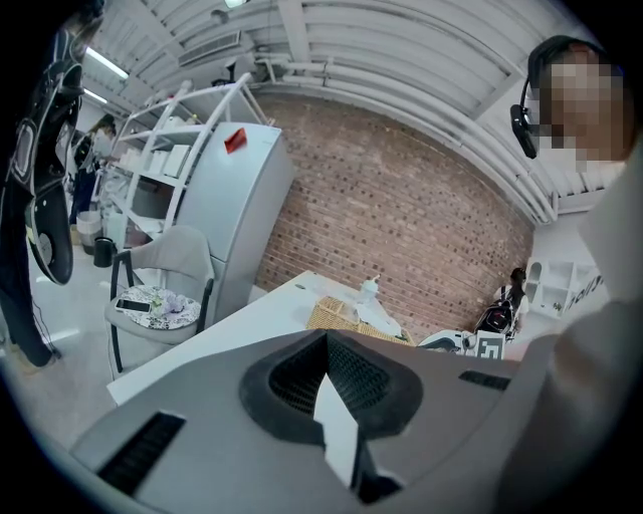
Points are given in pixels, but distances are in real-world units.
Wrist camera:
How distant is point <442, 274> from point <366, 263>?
Around 0.82 meters
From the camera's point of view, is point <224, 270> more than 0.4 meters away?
Yes
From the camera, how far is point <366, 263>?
Around 1.34 meters
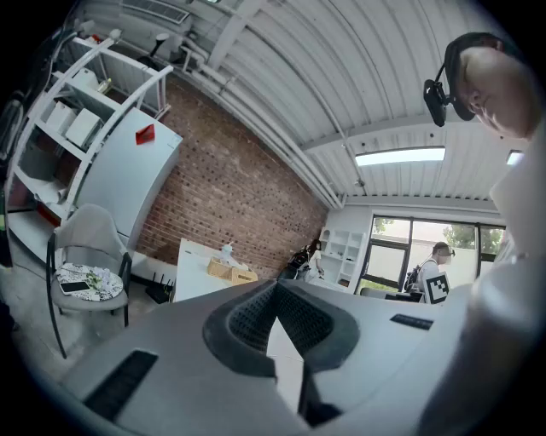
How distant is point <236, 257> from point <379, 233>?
Around 3.23 meters
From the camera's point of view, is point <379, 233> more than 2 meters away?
Yes
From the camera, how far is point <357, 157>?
Around 1.56 meters
